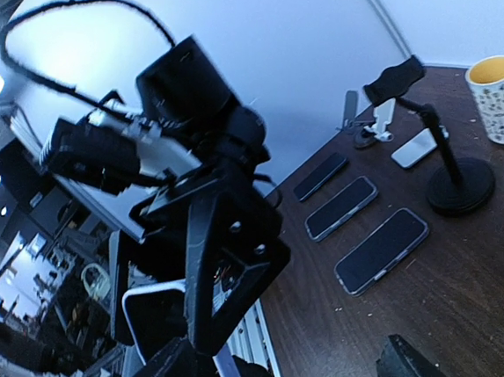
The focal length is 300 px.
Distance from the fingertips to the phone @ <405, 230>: 36.7 cm.
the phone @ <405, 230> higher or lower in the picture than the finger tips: Higher.
